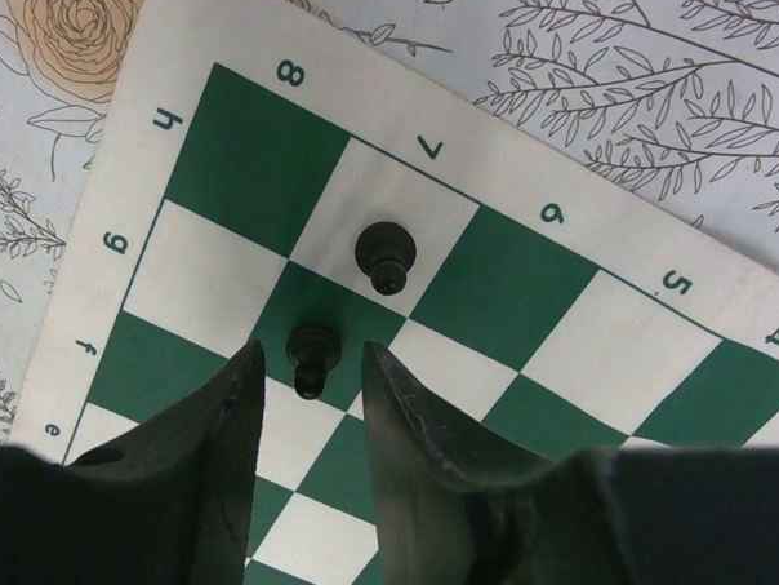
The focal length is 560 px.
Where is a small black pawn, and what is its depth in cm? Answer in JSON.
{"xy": [386, 243], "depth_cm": 14.2}
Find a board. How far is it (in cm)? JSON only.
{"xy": [599, 332], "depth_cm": 15.3}
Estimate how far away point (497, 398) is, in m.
0.165
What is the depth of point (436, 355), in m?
0.161
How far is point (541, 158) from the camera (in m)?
0.136
